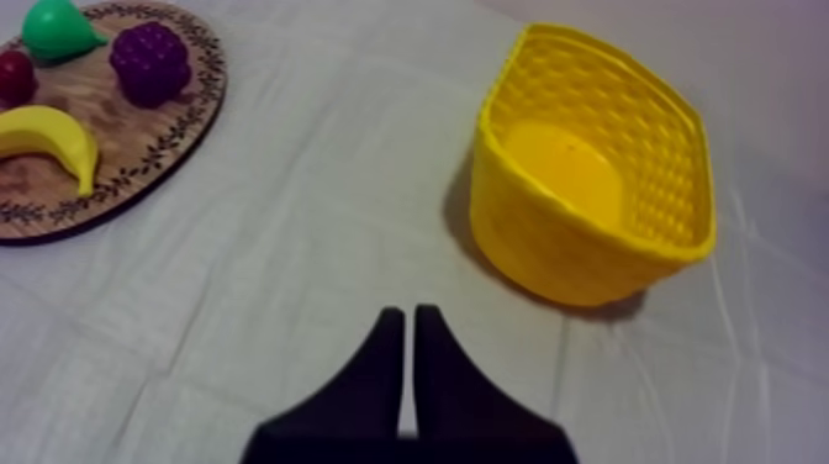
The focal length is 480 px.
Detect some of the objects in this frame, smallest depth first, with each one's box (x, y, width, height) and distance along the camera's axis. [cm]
round wooden board: [0, 2, 227, 244]; 26.0 cm
yellow toy banana: [0, 106, 99, 90]; 26.6 cm
purple toy grapes: [110, 22, 82, 87]; 30.7 cm
green toy pear: [22, 0, 85, 62]; 31.0 cm
yellow plastic basket: [470, 25, 246, 281]; 41.8 cm

